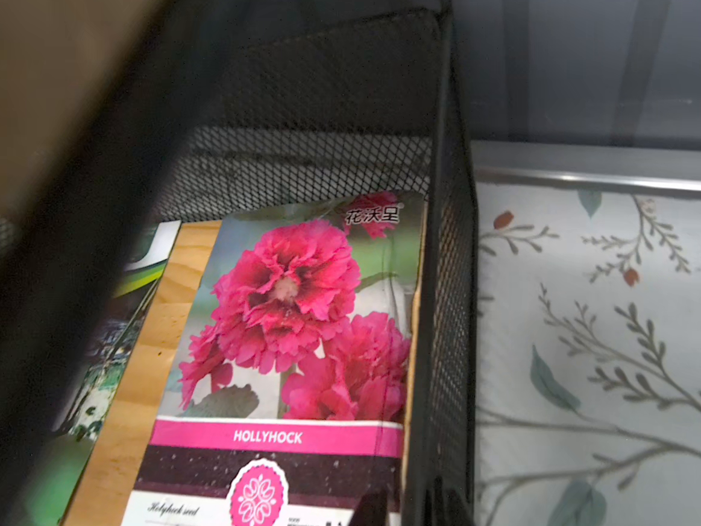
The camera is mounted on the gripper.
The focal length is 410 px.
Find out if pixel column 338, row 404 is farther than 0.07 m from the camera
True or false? True
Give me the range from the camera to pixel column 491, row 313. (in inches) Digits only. 6.7
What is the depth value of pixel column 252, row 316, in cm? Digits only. 18.6
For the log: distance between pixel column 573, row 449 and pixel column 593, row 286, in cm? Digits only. 6.4
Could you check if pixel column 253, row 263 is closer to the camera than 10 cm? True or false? False
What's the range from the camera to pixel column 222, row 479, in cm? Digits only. 15.8
